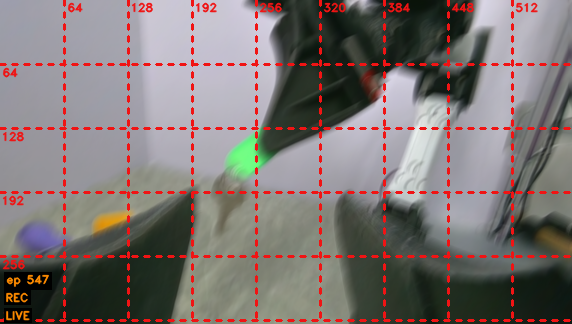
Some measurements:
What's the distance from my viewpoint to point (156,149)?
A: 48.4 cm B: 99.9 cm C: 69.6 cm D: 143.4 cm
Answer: B: 99.9 cm
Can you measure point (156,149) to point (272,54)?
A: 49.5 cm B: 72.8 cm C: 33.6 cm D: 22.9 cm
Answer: A: 49.5 cm
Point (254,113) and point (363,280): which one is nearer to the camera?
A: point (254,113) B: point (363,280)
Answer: B: point (363,280)
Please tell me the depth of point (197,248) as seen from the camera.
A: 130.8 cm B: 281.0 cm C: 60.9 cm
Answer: C: 60.9 cm
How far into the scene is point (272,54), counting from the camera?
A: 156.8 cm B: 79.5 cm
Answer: B: 79.5 cm
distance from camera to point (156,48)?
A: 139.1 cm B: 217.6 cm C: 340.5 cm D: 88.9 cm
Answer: D: 88.9 cm
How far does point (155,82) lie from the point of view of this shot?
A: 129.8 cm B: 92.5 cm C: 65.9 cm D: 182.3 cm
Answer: B: 92.5 cm
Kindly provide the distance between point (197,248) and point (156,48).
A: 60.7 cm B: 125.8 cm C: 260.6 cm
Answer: A: 60.7 cm
